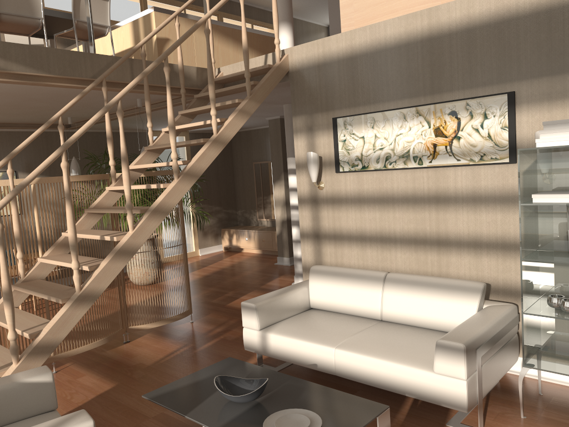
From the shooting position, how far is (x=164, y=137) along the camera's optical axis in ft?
15.5

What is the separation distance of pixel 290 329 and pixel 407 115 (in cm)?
189

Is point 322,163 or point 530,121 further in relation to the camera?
point 322,163

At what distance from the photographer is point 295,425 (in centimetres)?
246

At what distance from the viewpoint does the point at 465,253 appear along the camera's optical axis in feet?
12.2

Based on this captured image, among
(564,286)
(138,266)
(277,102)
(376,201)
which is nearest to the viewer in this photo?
(564,286)

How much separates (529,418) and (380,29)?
2.98 meters

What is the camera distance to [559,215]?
3.02 meters

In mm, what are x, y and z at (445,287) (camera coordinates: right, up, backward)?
(1107, -507, -3390)

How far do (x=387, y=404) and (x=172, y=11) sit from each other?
17.1 ft

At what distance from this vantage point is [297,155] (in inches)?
186

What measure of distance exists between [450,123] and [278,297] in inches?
73.6

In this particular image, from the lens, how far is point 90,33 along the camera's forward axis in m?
4.34

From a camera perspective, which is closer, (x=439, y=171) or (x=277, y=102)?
(x=439, y=171)

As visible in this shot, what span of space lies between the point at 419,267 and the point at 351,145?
118cm

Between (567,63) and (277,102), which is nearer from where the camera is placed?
(567,63)

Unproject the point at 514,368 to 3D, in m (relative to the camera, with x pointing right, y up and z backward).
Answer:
(1.67, -1.12, -3.56)

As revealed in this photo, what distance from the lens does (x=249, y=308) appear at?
3751 mm

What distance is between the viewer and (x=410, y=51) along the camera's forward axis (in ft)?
12.6

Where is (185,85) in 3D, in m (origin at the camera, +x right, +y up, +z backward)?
(-1.02, 1.32, -5.07)

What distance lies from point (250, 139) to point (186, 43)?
11.9 feet

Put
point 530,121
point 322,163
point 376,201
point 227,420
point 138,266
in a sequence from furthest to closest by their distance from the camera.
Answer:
1. point 138,266
2. point 322,163
3. point 376,201
4. point 530,121
5. point 227,420

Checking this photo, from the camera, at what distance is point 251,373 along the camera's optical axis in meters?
3.13
